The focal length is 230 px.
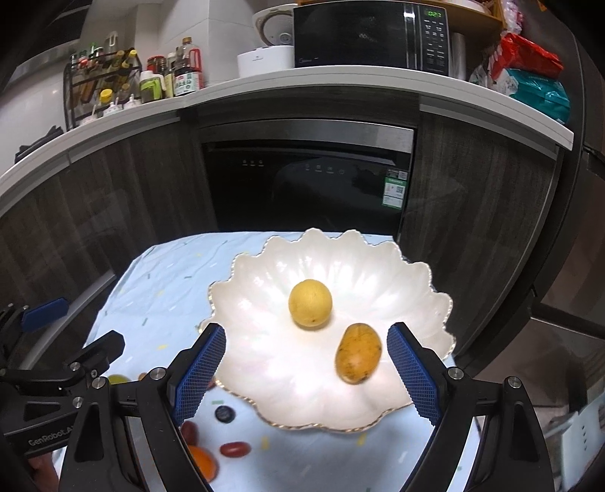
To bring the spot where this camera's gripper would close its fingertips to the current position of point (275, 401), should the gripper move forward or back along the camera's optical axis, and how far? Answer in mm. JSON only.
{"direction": "forward", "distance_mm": 65}

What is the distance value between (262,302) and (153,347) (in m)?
0.18

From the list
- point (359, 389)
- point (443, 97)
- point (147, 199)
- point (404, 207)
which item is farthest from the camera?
point (147, 199)

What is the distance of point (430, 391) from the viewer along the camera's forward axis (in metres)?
0.06

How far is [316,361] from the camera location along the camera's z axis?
0.25 meters

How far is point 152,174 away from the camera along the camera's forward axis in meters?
0.52

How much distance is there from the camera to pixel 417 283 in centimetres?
28.3

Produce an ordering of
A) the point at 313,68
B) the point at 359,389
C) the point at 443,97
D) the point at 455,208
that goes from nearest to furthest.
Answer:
1. the point at 359,389
2. the point at 443,97
3. the point at 313,68
4. the point at 455,208

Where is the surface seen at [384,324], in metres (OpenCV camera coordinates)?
(0.103, 0.084, 0.287)

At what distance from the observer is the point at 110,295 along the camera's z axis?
0.32 m

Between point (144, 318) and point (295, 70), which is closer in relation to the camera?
point (144, 318)

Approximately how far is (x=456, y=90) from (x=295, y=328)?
17.94 inches

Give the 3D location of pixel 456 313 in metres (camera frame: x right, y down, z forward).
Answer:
(0.415, 0.146, 0.538)

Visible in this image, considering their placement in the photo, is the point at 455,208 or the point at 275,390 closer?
the point at 275,390

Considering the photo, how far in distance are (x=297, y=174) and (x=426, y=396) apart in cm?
53.3

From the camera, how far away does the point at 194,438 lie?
0.17 metres

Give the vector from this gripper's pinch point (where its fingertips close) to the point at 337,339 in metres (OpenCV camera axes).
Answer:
(0.037, 0.060, 0.145)

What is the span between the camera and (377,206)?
0.48 m

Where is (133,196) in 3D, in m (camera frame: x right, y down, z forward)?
(-0.467, -0.175, 0.488)

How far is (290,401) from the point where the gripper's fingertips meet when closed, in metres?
0.13

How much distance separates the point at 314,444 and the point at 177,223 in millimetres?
709

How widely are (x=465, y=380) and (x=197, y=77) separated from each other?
0.90 metres

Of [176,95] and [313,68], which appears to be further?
[176,95]

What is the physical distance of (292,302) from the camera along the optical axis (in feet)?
0.91

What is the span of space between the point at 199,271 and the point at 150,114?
463mm

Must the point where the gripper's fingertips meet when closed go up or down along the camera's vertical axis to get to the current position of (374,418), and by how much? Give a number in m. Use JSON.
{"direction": "down", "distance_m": 0.089}

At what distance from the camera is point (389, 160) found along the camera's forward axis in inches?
16.33
